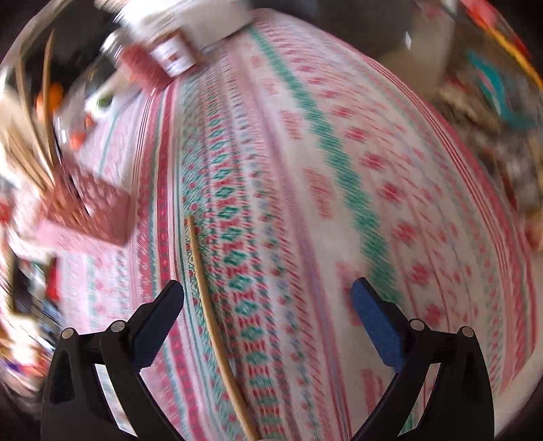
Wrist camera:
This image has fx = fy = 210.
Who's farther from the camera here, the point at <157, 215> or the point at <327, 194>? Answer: the point at <157, 215>
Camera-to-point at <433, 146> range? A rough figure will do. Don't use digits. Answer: one hundred nineteen millimetres
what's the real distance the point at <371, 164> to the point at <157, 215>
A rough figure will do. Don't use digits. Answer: one hundred ninety-one millimetres
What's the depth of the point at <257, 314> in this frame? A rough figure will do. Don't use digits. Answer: one hundred twenty-nine millimetres
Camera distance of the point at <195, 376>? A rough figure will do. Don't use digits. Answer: one hundred twenty-six millimetres
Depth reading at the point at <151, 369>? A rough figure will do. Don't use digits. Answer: one hundred thirty-eight millimetres
